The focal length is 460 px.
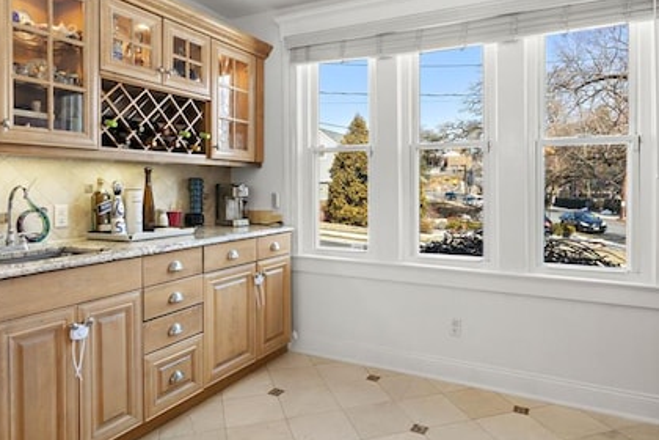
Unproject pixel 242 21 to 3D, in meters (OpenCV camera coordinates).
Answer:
(-0.70, -1.60, 3.64)

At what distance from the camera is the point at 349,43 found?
3.22 metres

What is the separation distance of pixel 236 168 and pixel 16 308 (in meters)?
2.16

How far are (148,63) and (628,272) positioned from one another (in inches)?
118

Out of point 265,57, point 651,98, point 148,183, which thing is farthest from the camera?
point 265,57

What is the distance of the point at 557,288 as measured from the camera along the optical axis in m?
2.71

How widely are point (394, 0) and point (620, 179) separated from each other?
1818mm

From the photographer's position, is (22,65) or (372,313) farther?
(372,313)

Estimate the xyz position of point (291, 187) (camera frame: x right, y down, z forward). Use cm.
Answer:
(-29, -25, 353)

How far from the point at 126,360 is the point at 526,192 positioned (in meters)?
2.40

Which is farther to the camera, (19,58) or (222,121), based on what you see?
(222,121)

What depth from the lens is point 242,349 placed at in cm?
302

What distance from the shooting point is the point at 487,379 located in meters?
2.94

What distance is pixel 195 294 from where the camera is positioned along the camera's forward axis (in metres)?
2.65

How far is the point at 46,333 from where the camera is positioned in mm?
1913

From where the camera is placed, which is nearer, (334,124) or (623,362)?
(623,362)

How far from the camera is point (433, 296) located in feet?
10.2

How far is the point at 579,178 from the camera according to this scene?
8.85ft

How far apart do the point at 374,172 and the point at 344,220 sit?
1.46 feet

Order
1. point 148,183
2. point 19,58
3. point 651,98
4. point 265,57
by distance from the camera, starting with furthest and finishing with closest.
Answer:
point 265,57, point 148,183, point 651,98, point 19,58

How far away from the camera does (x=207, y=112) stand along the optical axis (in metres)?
3.10

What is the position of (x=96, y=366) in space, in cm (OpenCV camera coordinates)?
(-104, 65, 211)

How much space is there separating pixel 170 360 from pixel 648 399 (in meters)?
2.61
